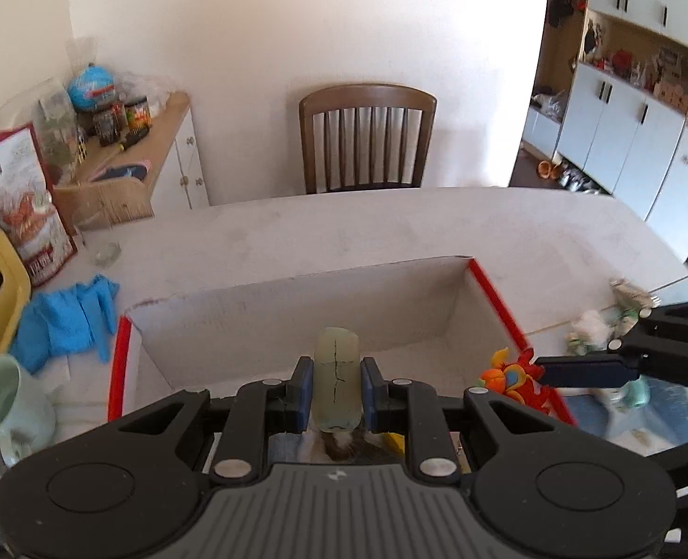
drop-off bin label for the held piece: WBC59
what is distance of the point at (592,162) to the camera 197.1 cm
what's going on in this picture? a black gripper is holding a pale green piece with a dark crack over an open white box with red edges, on a table in a room with a wooden chair and white cabinets.
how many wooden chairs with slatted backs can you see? just one
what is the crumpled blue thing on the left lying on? the white table
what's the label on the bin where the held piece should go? the bin's label is WBC59.
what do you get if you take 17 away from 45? 28
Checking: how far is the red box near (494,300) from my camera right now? 24.2 cm
